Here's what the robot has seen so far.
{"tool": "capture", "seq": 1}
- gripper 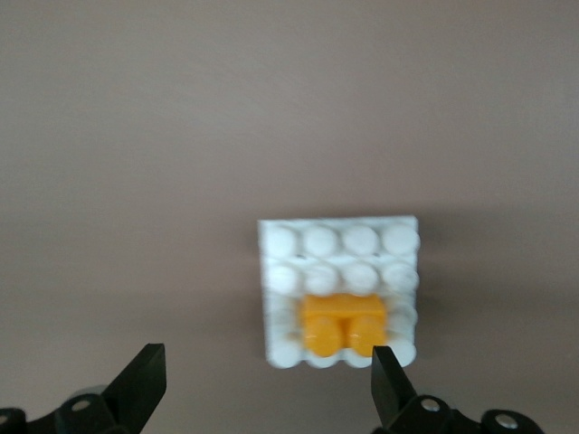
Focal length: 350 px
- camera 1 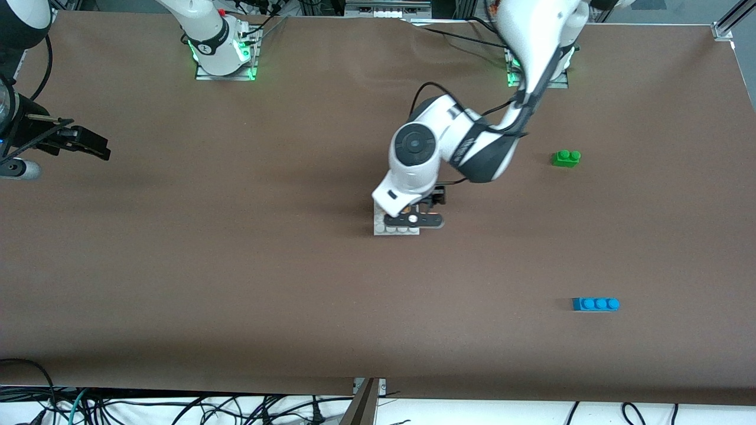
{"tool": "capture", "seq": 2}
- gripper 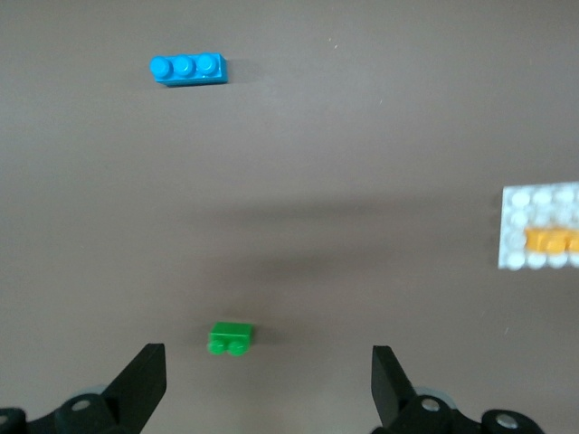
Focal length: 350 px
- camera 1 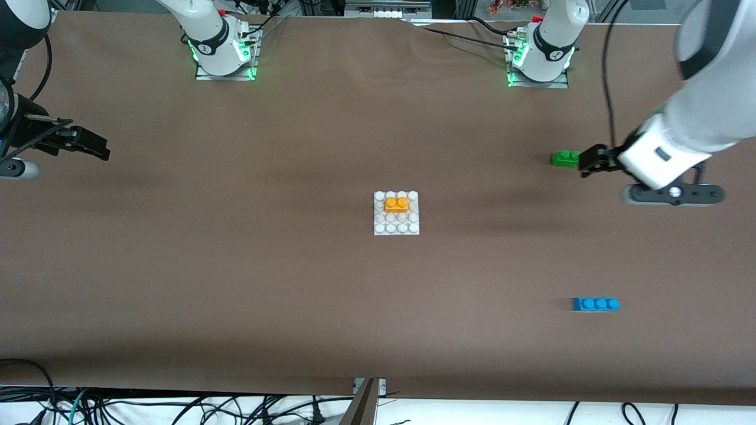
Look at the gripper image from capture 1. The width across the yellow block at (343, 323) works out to 4 cm.
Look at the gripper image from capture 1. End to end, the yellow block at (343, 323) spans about 6 cm.
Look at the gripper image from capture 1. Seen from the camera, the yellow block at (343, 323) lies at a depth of 26 cm.
